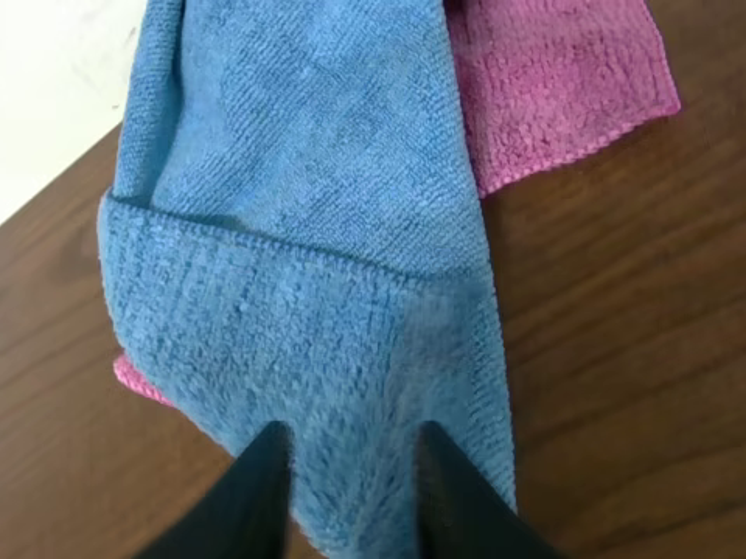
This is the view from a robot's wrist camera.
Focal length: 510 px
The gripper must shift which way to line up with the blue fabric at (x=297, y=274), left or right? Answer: Left.
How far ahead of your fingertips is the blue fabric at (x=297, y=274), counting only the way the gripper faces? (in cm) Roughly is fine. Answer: 6 centimeters.
